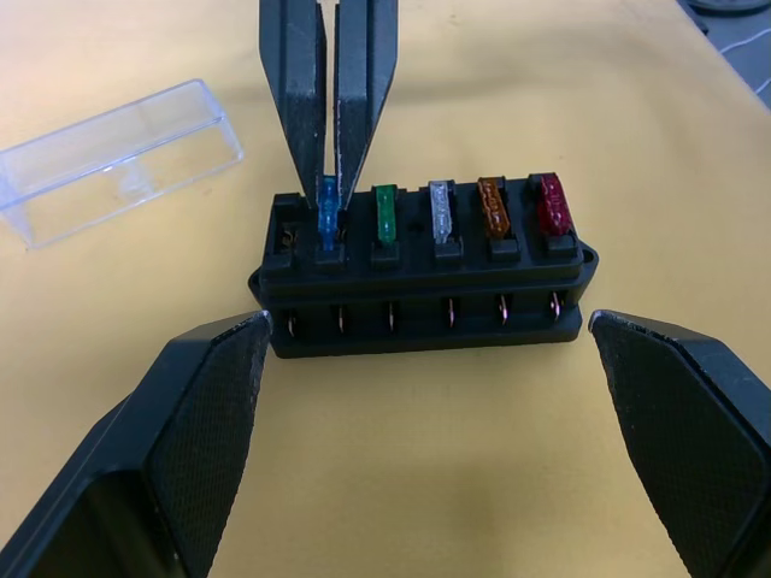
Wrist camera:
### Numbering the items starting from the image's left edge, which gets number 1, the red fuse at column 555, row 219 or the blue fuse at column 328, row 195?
the blue fuse

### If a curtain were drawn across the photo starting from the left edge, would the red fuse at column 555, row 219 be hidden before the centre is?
no

